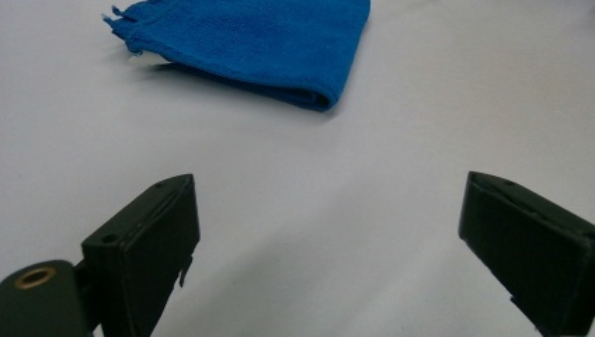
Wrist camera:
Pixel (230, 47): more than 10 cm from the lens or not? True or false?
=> True
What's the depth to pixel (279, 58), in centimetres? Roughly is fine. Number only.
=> 20
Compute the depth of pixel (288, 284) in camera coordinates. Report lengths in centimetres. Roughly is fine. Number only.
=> 13
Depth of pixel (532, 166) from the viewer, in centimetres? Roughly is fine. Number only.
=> 19
